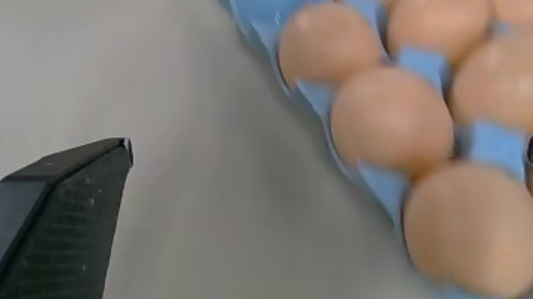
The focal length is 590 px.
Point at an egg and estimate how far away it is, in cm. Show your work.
Position in the image: (390, 120)
Edges: (330, 121), (450, 121)
Apparent size = 450 - 330 = 120 px
Actual size ≈ 4.2 cm
Distance = focal length × actual size / apparent size = 590 × 4.2 / 120 = 20.6 cm
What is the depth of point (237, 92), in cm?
27.2
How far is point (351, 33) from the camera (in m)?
0.233
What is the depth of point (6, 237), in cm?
6.4
